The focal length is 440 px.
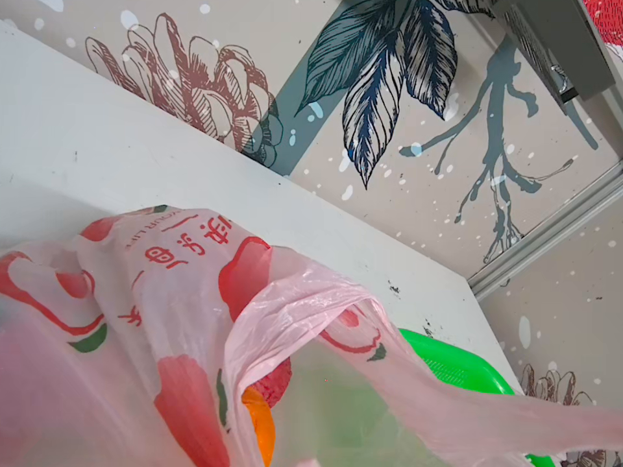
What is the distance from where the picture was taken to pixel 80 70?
0.513 meters

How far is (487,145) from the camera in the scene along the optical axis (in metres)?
0.772

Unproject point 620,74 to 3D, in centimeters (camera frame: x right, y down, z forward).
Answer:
(50.8, -24.1, 72.1)

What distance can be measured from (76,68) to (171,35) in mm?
110

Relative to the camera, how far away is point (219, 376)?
0.195m

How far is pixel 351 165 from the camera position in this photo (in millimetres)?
732

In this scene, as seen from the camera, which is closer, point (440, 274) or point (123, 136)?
point (123, 136)

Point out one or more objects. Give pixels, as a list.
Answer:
- orange fruit [263, 431]

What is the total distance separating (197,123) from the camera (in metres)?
0.618

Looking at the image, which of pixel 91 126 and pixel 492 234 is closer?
pixel 91 126

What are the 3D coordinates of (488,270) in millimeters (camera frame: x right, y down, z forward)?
(414, 84, 998)

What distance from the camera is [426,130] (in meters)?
0.726

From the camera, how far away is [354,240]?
72.0 centimetres

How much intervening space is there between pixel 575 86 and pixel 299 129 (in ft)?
1.180

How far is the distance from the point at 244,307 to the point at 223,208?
31.8cm

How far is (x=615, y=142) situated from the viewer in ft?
2.658

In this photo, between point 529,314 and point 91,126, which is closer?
point 91,126

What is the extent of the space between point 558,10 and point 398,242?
46.7cm
